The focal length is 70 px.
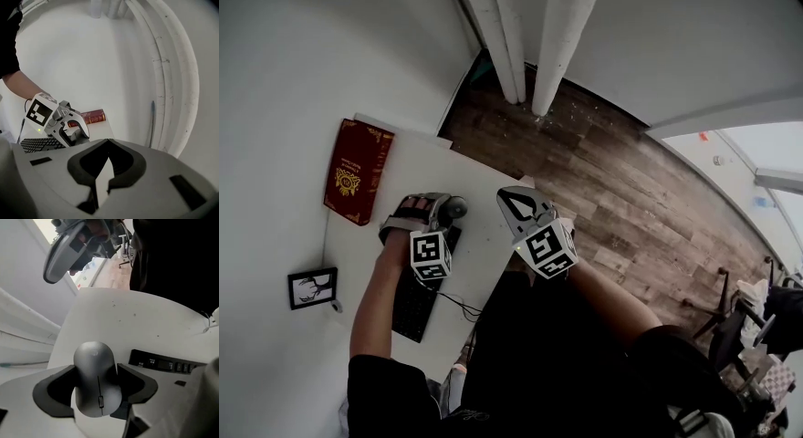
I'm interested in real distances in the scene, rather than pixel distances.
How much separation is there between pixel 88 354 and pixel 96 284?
1399 mm

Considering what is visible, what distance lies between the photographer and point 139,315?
145 millimetres

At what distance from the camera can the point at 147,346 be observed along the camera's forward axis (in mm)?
127

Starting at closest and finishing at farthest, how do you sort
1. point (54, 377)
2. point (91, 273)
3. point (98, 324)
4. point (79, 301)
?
point (54, 377), point (98, 324), point (79, 301), point (91, 273)

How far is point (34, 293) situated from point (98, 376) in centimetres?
79.7

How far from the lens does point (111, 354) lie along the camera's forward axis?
4.56 inches

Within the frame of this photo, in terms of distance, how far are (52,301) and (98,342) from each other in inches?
32.32

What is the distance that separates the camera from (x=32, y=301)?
1.263 ft

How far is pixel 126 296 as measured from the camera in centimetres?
16.3

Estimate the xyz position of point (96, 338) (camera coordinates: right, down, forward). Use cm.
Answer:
(-2.4, 1.9, 13.7)

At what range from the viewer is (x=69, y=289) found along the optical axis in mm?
779

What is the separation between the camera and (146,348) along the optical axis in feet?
0.411

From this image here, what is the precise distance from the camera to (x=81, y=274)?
122.7cm

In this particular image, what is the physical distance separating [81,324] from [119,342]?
8.8cm

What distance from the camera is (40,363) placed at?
0.496 metres

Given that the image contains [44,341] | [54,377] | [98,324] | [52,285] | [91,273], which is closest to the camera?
[54,377]

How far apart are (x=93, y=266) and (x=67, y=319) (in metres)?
1.838

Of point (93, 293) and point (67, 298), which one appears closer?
point (93, 293)

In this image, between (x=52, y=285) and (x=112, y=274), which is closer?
(x=52, y=285)

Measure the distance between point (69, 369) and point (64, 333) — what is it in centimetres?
9.3

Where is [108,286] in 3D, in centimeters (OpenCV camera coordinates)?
(1.0, -73.4, 114.7)

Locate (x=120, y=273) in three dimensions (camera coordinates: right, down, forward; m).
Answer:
(0.265, -1.106, 1.246)

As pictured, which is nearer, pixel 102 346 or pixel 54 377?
pixel 54 377
